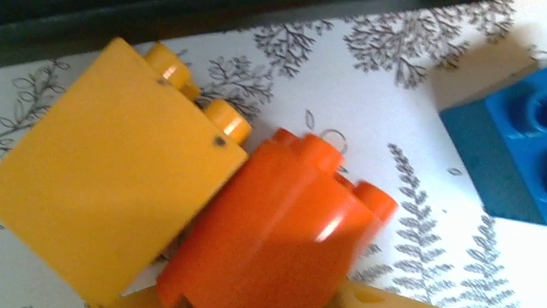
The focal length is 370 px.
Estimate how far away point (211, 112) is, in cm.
6.6
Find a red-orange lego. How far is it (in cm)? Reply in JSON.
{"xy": [268, 255], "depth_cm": 7.3}
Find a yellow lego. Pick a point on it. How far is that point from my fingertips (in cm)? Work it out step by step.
Where the fingertips would meet: at (258, 296), depth ≈ 9.4 cm
Yellow lego: at (124, 160), depth ≈ 6.5 cm
Ahead = object depth - fingertip depth = 6.5 - 9.4 = -2.9 cm
Right of the fingertips ≈ -2.4 cm
Down from the fingertips ≈ -3.4 cm
Straight-line distance = √(ahead² + right² + down²) = √((-2.9)² + (-2.4)² + (-3.4)²) = 5.1 cm
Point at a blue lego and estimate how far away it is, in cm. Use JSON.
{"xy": [500, 132], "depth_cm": 7.9}
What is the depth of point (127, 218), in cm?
6.5
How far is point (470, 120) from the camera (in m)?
0.088
